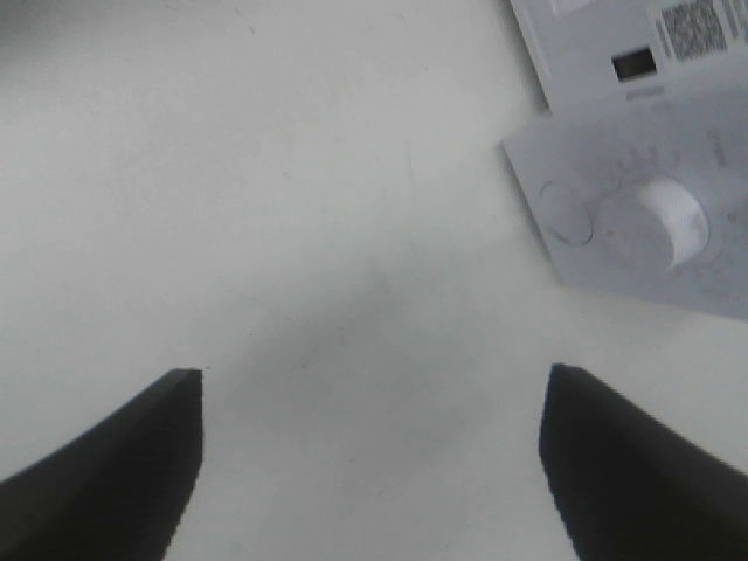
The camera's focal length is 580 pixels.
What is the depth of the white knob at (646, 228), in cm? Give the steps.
Actual span ≈ 3.7 cm
Endpoints: (612, 246), (698, 203)
Span in pixels = sqrt((698 - 612)^2 + (246 - 203)^2) = 96 px
Depth = focal length * actual span / span in pixels = 580 * 3.7 / 96 = 22.4 cm
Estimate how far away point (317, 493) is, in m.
0.311
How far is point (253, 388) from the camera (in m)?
0.296
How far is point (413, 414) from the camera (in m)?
0.325
